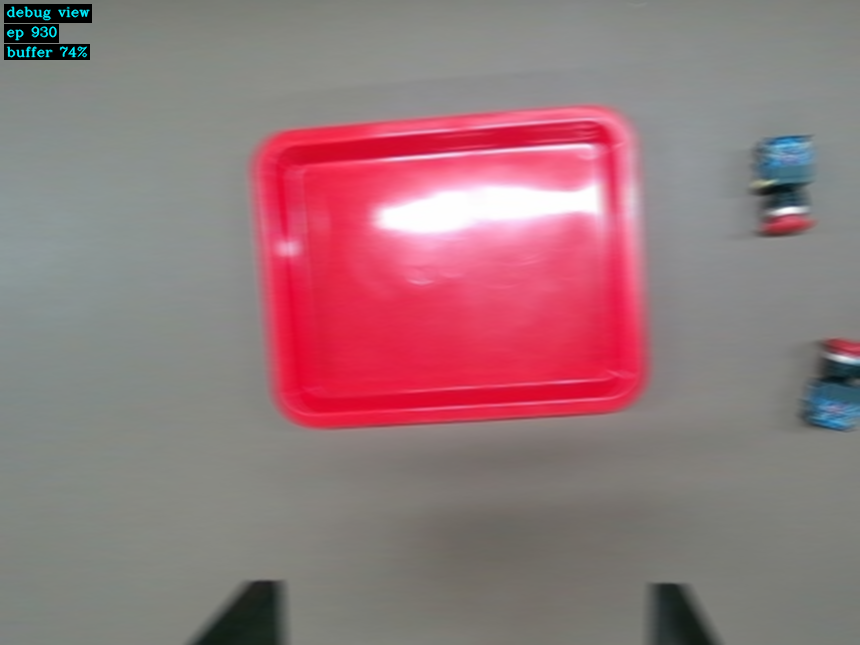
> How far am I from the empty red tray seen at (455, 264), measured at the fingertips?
43.4 cm
